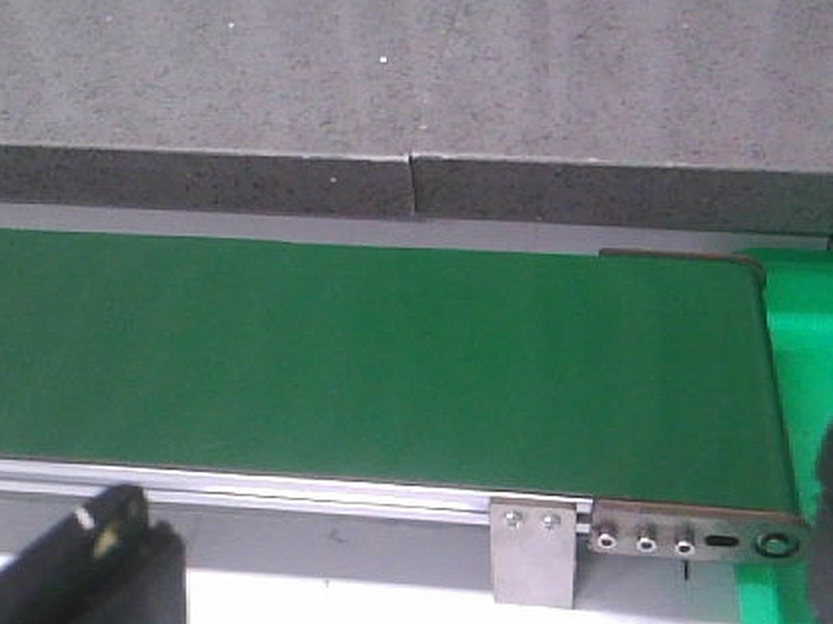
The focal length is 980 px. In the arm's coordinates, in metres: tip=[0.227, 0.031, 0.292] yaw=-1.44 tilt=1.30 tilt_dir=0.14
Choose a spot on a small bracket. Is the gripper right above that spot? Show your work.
Small bracket: pixel (533, 553)
Spot straight below the gripper: below the image
Error right in the image: about 0.008 m
Error up in the image: about 0.179 m
Image right, in the arm's axes = (cos(yaw), sin(yaw)) = (cos(-1.44), sin(-1.44)) = (0.130, -0.991)
Image up, in the arm's axes = (-sin(yaw), cos(yaw)) = (0.991, 0.130)
Move = error right * image right + error up * image up = 0.008 * (0.130, -0.991) + 0.179 * (0.991, 0.130) = (0.178, 0.015) m
New position = tip + move = (0.227, 0.031) + (0.178, 0.015) = (0.405, 0.046) m
Length of the move = sqrt(0.178^2 + 0.015^2) = 0.179 m
Lined up (within 0.02 m)? 0.179 >= 0.02, so no
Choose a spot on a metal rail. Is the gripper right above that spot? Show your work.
Metal rail: pixel (235, 481)
Spot straight below the gripper: below the image
Error right in the image: about -0.108 m
Error up in the image: about 0.194 m
Image right, in the arm's axes = (cos(yaw), sin(yaw)) = (cos(-1.44), sin(-1.44)) = (0.130, -0.991)
Image up, in the arm's axes = (-sin(yaw), cos(yaw)) = (0.991, 0.130)
Move = error right * image right + error up * image up = -0.108 * (0.130, -0.991) + 0.194 * (0.991, 0.130) = (0.178, 0.132) m
New position = tip + move = (0.227, 0.031) + (0.178, 0.132) = (0.405, 0.163) m
Length of the move = sqrt(0.178^2 + 0.132^2) = 0.222 m
Lined up (within 0.02 m)? 0.222 >= 0.02, so no
